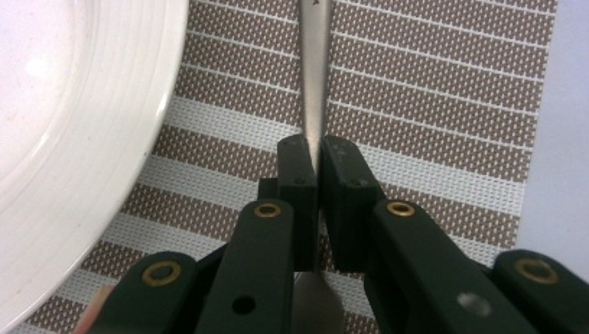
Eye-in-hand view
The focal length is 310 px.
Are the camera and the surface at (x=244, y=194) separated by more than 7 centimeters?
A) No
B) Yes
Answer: B
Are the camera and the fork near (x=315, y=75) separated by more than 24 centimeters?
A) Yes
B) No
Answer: B
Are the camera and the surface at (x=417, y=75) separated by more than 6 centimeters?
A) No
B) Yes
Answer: B
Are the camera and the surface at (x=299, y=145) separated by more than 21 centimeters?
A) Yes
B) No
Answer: B
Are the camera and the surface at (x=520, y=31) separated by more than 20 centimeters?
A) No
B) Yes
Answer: A
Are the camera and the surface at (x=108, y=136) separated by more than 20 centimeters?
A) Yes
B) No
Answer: B
